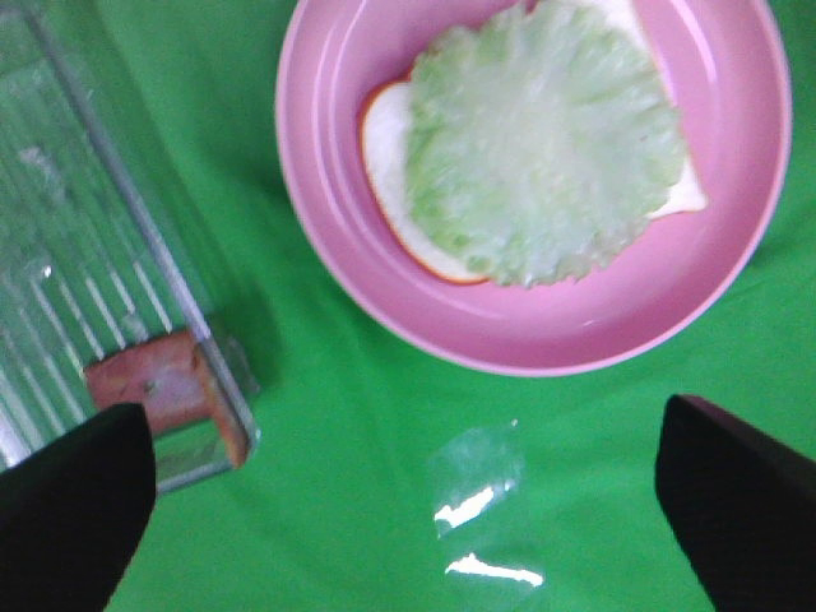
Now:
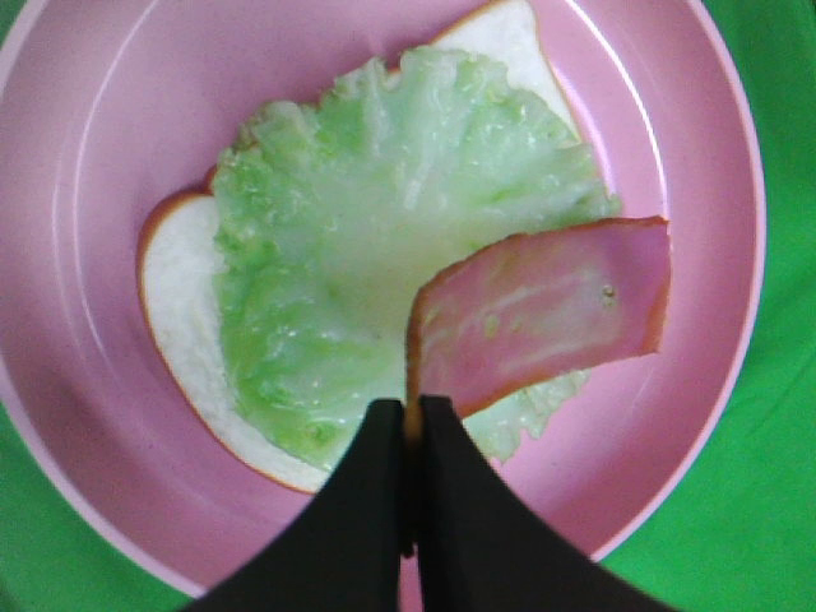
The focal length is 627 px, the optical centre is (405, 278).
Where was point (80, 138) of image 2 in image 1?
[338, 43]
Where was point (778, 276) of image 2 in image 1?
[807, 192]
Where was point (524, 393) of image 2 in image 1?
[595, 236]
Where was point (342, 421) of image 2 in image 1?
[473, 233]
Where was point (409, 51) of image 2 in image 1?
[541, 1]
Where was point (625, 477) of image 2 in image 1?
[661, 308]
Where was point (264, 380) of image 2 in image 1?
[428, 200]
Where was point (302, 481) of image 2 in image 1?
[443, 268]
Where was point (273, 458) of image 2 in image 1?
[427, 253]
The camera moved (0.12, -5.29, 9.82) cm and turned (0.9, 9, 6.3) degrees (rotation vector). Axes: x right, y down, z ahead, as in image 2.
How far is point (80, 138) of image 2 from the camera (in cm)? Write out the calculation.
Match in image 1: (338, 43)
Lens distortion: small
Without the rotation = (338, 43) rotated by (-0.9, -9, -6.3) degrees = (211, 61)
Parallax in x = 211 - 80 = 131 px
Pixels from centre = 211 - 405 = -194 px
Depth = (focal length * move right - pixels from centre * move ahead) / parallax = (627 * 0.12 - (-194) * 9.82) / 131 = (75.24 - (-1905.08)) / 131 = 1980.32 / 131 = 15.1 cm
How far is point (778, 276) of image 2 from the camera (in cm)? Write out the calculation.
Match in image 1: (807, 192)
Lens distortion: small
Without the rotation = (807, 192) rotated by (-0.9, -9, -6.3) degrees = (669, 174)
Parallax in x = 669 - 778 = -109 px
Pixels from centre = 669 - 405 = 264 px
Depth = (focal length * move right - pixels from centre * move ahead) / parallax = (627 * 0.12 - 264 * 9.82) / (-109) = (75.24 - 2592.48) / (-109) = -2517.24 / (-109) = 23.1 cm
